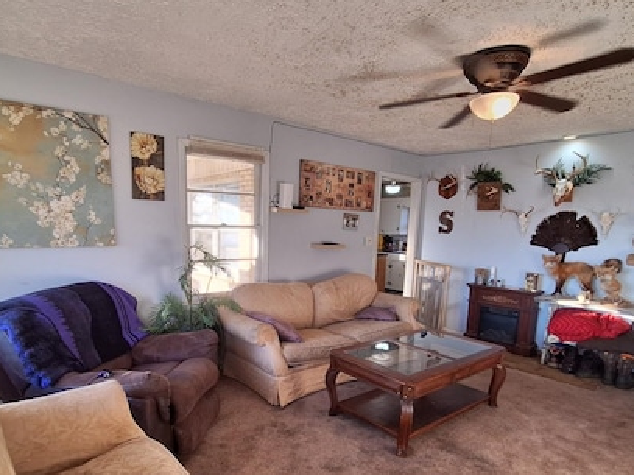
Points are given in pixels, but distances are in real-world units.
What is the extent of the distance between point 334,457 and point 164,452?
44.7 inches

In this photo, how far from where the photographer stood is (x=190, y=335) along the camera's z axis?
2708 millimetres

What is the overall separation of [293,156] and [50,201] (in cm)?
226

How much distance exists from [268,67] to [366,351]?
209 centimetres

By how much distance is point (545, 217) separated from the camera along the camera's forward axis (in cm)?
450

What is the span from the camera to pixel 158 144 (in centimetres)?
323

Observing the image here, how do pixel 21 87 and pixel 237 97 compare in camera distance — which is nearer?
pixel 21 87

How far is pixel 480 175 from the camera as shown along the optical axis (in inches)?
196

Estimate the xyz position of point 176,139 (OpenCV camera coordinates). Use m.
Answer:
(-1.19, -0.79, 3.33)

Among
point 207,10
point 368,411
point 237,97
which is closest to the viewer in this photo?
point 207,10

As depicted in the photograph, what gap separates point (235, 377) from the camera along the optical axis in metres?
3.22

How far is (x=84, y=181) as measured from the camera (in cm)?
286

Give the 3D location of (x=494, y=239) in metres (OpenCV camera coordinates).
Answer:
(2.22, 0.07, 4.92)

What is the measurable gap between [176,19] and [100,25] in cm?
45

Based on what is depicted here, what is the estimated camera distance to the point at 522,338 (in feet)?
14.2

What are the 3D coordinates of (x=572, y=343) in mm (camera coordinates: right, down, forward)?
(2458, 1048, 3654)

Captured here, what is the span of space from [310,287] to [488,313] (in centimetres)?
234

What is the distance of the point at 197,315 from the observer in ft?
10.1

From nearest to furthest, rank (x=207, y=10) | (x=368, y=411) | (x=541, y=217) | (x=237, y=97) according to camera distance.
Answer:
1. (x=207, y=10)
2. (x=368, y=411)
3. (x=237, y=97)
4. (x=541, y=217)

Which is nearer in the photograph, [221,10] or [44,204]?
[221,10]

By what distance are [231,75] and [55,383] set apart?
224cm

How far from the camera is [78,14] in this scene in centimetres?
208

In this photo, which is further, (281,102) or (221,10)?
(281,102)
